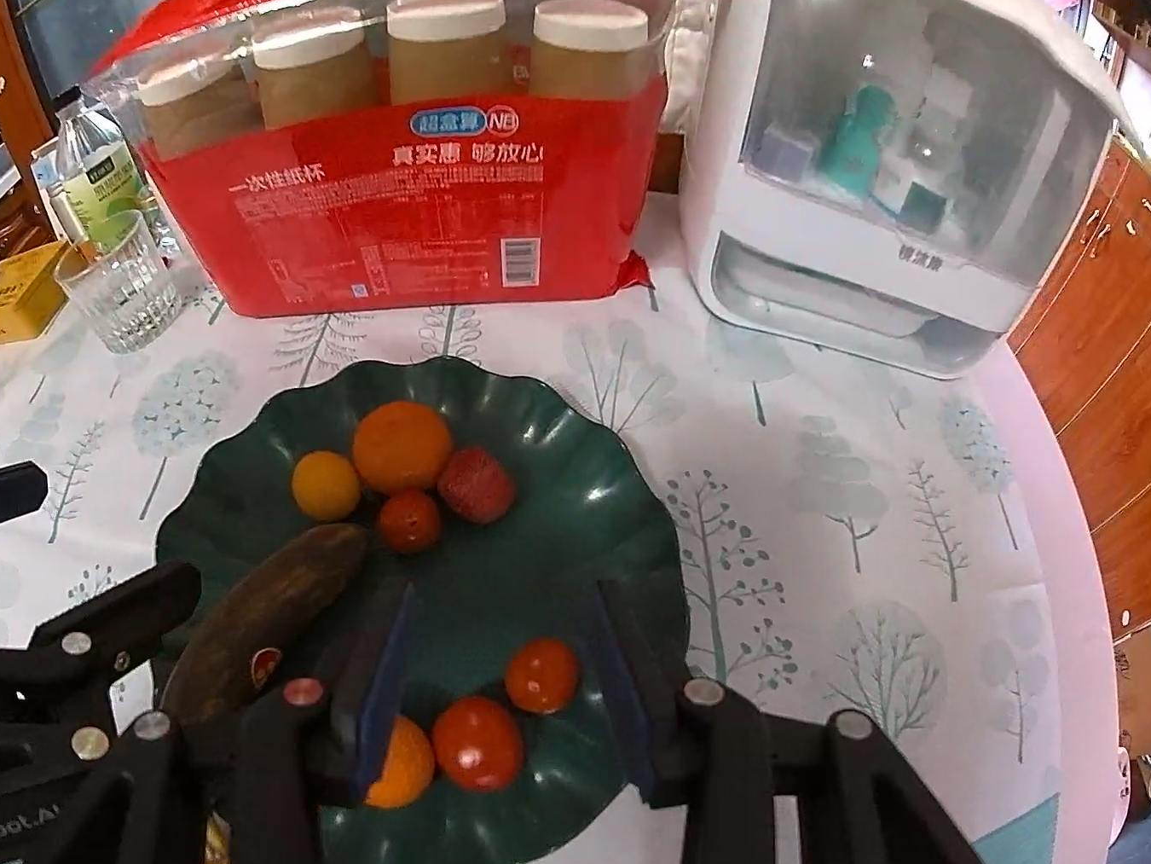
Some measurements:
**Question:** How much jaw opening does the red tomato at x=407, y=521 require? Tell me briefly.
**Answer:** My estimate is 0.028 m.

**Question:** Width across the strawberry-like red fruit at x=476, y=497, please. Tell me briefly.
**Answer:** I'd say 0.033 m.

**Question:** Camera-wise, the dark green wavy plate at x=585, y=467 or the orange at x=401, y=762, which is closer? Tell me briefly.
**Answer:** Closer: the orange

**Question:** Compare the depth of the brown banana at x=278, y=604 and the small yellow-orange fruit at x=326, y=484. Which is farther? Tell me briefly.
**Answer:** The small yellow-orange fruit sits farther back.

